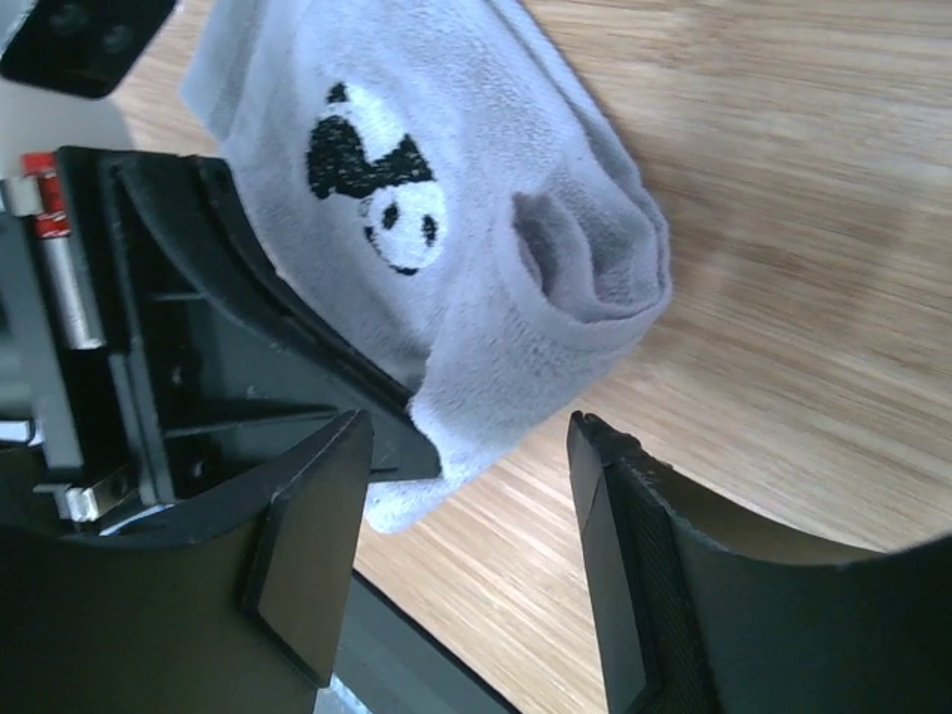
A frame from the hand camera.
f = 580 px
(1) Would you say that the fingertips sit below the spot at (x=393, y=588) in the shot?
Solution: No.
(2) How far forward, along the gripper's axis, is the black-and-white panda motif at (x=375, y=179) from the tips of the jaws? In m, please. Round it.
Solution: That'd be 0.09 m.
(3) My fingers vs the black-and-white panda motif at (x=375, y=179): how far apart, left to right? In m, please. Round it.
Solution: Close to 0.03 m left.
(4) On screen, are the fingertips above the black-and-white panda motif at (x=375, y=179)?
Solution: No.
